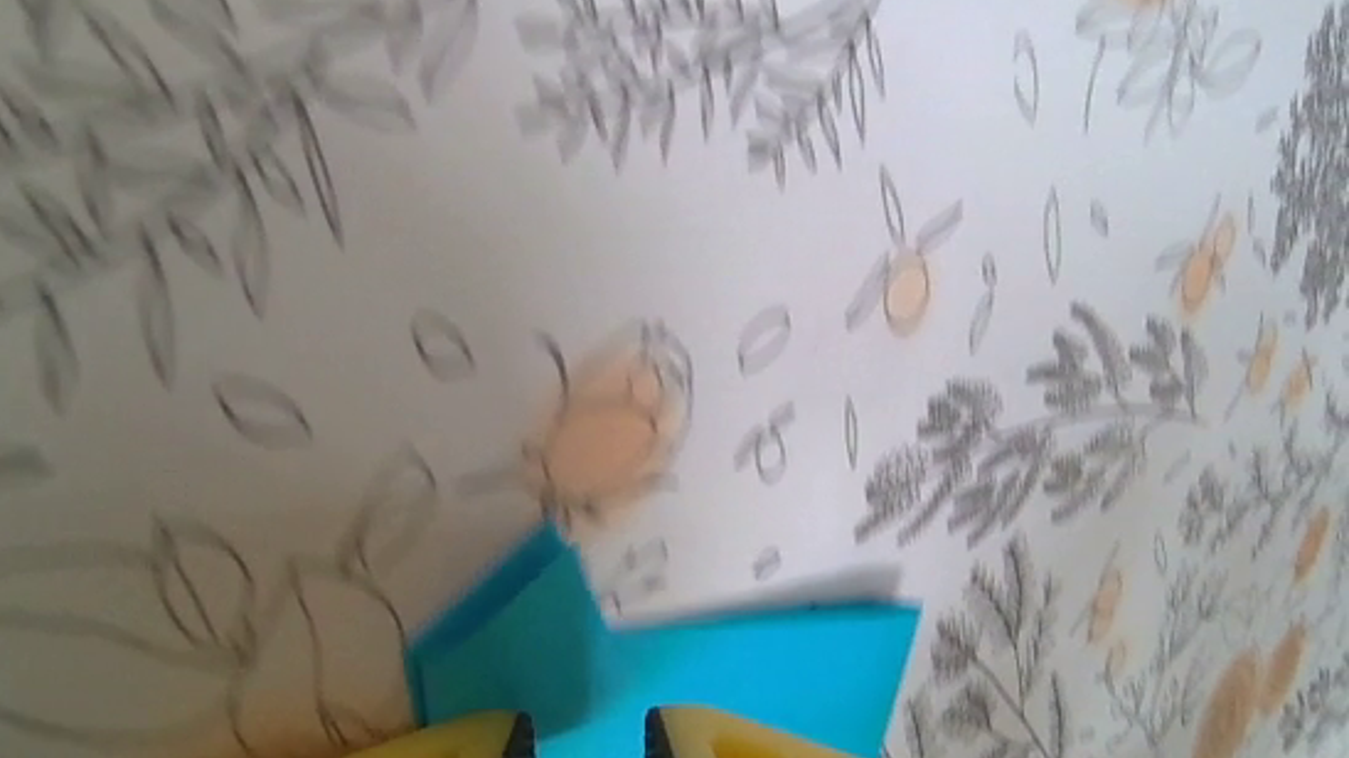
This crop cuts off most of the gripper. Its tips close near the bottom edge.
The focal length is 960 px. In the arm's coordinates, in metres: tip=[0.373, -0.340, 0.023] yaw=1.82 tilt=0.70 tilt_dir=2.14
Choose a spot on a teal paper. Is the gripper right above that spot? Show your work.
Teal paper: at (525, 646)
Where the gripper would land: (556, 723)
Offset right in the picture ≈ -0.004 m
Offset up in the picture ≈ 0.010 m
Picture right, in the arm's axes = (cos(yaw), sin(yaw)) = (cos(1.82), sin(1.82)) = (-0.247, 0.969)
Picture up, in the arm's axes = (-sin(yaw), cos(yaw)) = (-0.969, -0.247)
Move = offset right × picture right + offset up × picture up = -0.004 × (-0.247, 0.969) + 0.010 × (-0.969, -0.247) = (-0.009, -0.006) m
Goal = tip + move = (0.373, -0.340) + (-0.009, -0.006) = (0.364, -0.346) m
Distance to move = √((-0.009)² + (-0.006)²) = 0.011 m
Lined up (within 0.02 m)? 0.011 < 0.02, so yes
